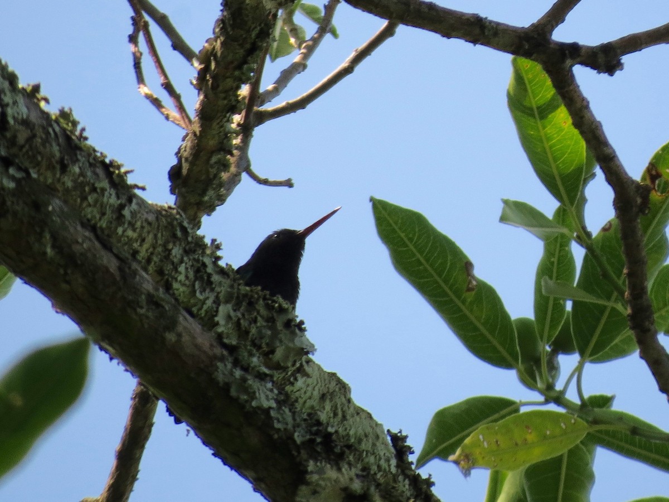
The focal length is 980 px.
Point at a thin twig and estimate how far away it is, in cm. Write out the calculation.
Position in the image: (330, 78)
Edges: (256, 125), (398, 23)
Size in pixels = √((398 − 256)² + (125 − 23)²) = 175 px
Physical size ≈ 7.2 cm
Depth = focal length × physical size ÷ size in pixels = 980 × 7.2 ÷ 175 = 40.3 cm
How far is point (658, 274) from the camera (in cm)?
32.6
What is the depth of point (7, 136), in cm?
23.6
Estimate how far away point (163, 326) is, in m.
0.253
